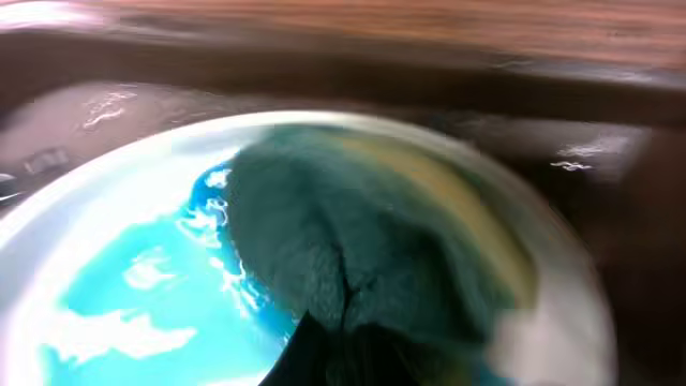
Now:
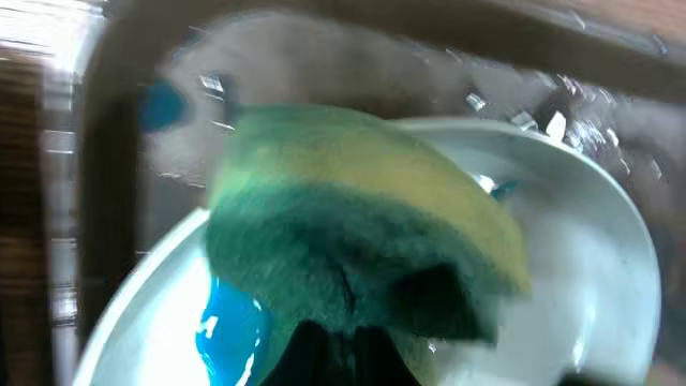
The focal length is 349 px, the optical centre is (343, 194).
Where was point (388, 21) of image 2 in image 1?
[209, 90]
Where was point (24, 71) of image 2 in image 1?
out of view
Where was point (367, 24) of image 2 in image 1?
[187, 95]
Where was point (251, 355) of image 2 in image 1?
out of view
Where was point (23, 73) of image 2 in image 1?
out of view
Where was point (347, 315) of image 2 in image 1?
on the gripper
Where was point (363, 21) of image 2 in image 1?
[183, 93]
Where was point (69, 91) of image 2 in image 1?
out of view
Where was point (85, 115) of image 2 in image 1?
out of view
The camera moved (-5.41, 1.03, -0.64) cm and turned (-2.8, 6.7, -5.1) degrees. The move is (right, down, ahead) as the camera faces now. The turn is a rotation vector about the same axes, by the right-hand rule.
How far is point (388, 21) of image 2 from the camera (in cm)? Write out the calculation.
Match in image 1: (209, 90)
Lens distortion: small
Corrected for the turn = (209, 90) rotated by (2.8, -6.7, 5.1) degrees = (168, 51)
Disparity in x = 168 - 388 = -220 px
Pixels from centre = 168 - 343 = -175 px
Depth = (focal length · move right - pixels from centre · move ahead) / disparity = (349 · (-5.41) - (-175) · (-0.64)) / (-220) = (-1888.09 - 112) / (-220) = -2000.09 / (-220) = 9.1 cm
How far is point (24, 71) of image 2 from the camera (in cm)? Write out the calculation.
Match in image 1: out of view, so can't triangulate
Depth ≈ 7.6 cm
